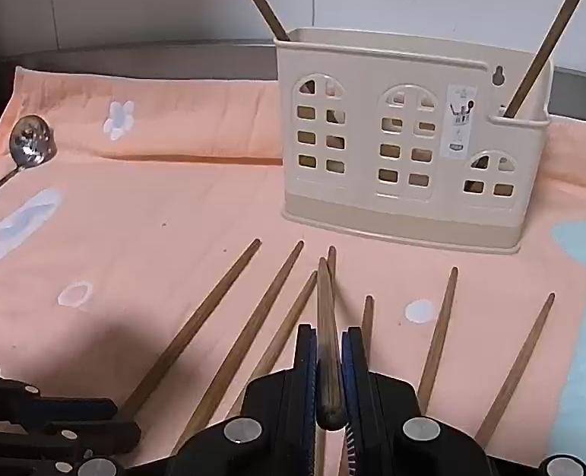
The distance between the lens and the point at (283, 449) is 7.8 centimeters.
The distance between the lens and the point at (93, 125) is 49.0 centimeters.
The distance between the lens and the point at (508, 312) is 27.8 centimeters.
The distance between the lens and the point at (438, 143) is 29.6 centimeters.
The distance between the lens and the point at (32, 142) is 48.2 centimeters.
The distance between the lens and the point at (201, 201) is 40.0 centimeters.
